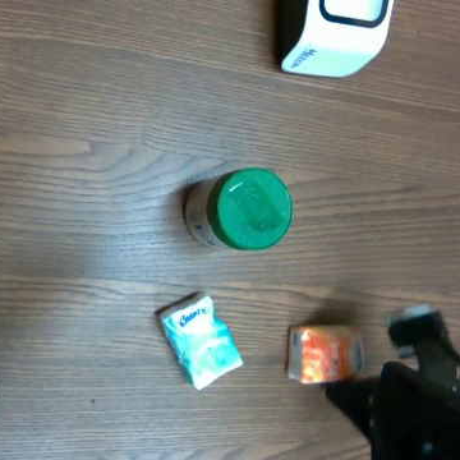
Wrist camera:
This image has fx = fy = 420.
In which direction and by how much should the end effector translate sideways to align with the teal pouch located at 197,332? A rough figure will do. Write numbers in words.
right two centimetres
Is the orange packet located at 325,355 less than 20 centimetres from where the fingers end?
nope
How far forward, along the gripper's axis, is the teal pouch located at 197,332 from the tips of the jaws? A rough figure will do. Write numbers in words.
twenty-two centimetres
